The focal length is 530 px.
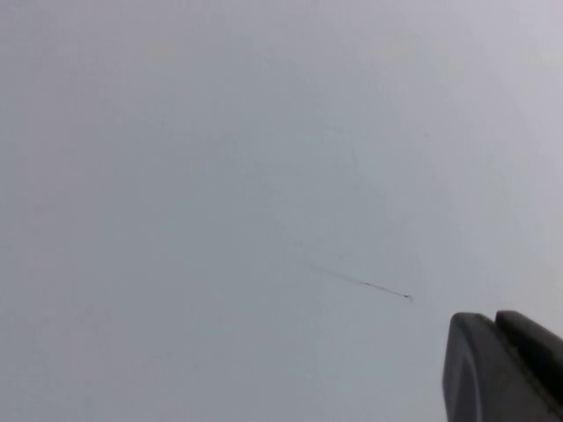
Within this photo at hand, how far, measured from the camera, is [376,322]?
0.396m

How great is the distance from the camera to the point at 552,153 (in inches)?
16.58

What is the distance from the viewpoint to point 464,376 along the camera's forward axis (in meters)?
0.099

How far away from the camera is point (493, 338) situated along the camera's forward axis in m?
0.097

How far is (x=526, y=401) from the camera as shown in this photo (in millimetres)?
77

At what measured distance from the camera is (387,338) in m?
0.397

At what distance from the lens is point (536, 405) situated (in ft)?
0.247
